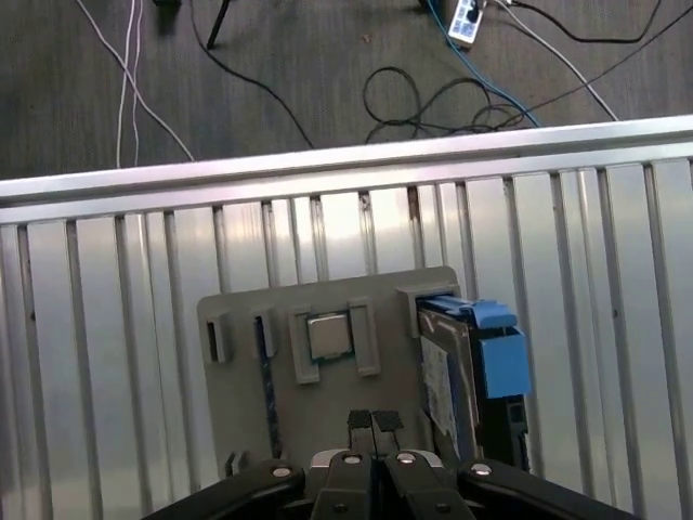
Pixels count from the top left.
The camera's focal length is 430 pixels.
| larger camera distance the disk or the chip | The chip. |
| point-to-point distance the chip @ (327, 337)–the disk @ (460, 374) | 14 cm. |
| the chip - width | 3 cm. |
